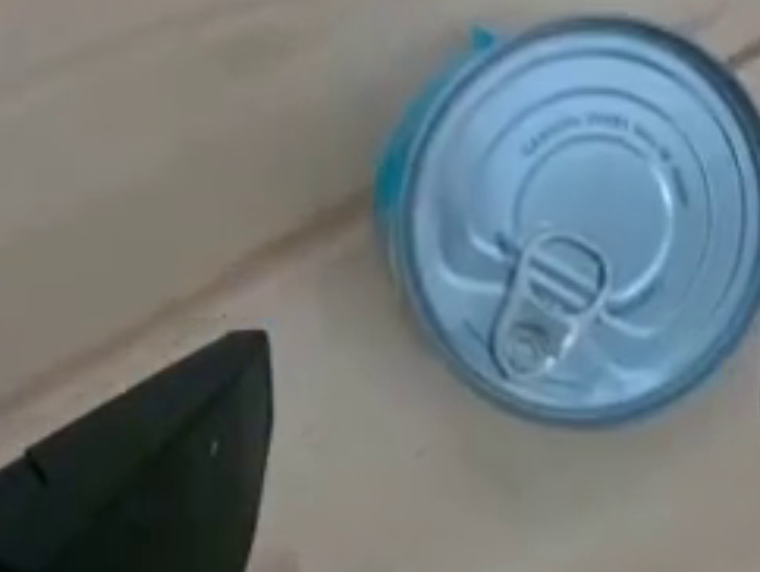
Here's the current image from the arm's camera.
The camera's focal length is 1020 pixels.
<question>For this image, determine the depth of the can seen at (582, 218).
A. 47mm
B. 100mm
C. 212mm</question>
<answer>C. 212mm</answer>
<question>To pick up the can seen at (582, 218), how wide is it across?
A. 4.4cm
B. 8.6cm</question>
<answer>B. 8.6cm</answer>
